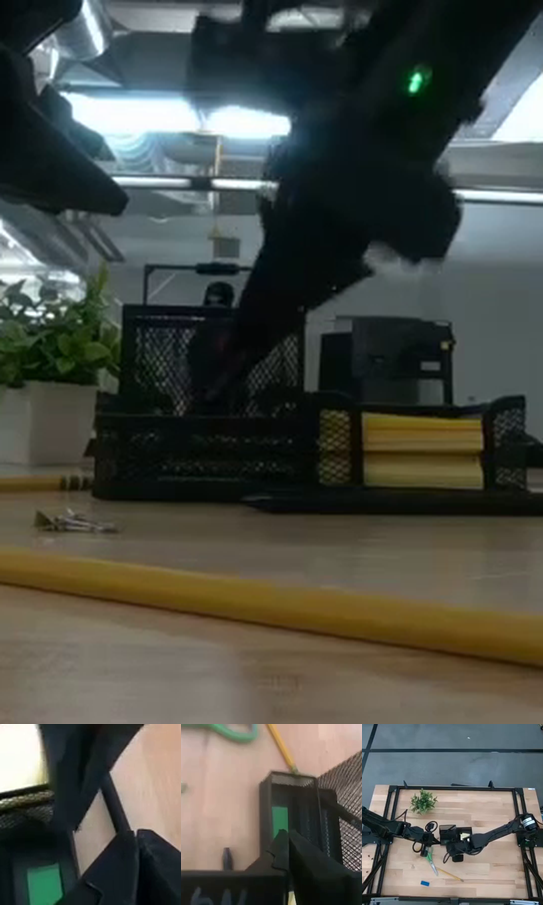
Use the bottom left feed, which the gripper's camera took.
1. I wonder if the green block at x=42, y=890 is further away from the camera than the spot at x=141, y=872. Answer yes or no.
yes
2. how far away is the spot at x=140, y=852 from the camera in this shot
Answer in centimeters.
9.0 cm or so.
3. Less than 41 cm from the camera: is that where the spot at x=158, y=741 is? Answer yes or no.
yes
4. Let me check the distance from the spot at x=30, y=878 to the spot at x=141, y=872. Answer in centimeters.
My estimate is 16.5 cm.
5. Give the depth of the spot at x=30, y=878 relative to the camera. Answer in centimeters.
Looks like 24.2 cm.
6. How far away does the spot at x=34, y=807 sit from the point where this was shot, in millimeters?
The depth is 239 mm.
